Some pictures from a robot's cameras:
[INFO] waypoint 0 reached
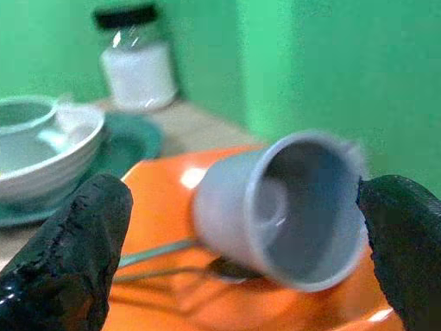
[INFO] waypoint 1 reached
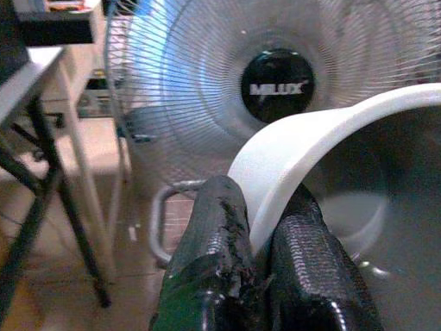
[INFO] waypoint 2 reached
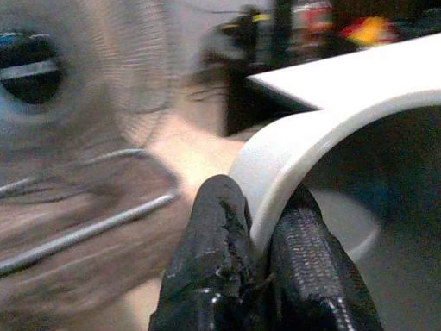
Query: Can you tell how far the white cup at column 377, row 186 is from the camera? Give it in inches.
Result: Around 5.7 in.
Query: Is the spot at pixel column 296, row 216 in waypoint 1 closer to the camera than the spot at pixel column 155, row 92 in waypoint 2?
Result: Yep.
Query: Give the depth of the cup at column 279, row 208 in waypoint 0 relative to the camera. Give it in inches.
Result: Around 9.8 in.
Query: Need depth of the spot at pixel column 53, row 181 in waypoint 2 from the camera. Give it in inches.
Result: Around 26.7 in.
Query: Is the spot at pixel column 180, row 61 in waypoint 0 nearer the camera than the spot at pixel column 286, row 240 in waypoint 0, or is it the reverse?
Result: The spot at pixel column 286, row 240 in waypoint 0.
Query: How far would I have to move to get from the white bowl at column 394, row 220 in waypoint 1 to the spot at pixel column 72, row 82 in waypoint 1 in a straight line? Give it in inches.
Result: Around 33.2 in.
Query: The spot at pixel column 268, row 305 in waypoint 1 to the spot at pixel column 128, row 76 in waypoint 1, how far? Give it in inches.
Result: Around 17.0 in.
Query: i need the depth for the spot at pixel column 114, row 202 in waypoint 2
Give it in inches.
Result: Around 25.4 in.
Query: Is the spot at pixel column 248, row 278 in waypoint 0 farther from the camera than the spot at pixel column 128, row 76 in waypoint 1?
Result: Nope.
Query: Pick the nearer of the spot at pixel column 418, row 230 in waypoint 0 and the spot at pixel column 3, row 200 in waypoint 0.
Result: The spot at pixel column 418, row 230 in waypoint 0.
